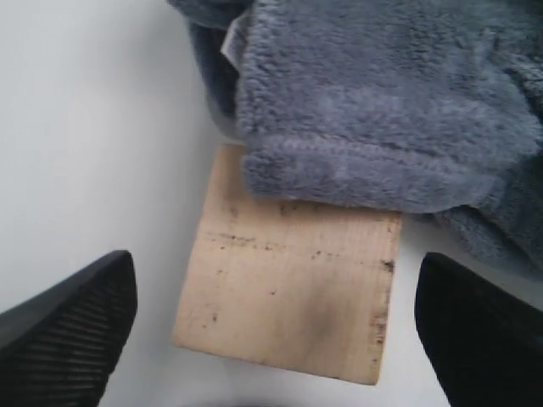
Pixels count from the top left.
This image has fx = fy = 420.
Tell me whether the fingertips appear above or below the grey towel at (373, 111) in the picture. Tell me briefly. In the picture, the fingertips are below the grey towel at (373, 111).
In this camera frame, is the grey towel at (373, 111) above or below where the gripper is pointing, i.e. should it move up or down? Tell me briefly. Direction: up.
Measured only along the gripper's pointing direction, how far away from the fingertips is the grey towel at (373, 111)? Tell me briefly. The grey towel at (373, 111): 0.037 m.
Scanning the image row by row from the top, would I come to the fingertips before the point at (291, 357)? Yes.
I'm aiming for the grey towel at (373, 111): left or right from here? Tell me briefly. Pretty sure it's right.
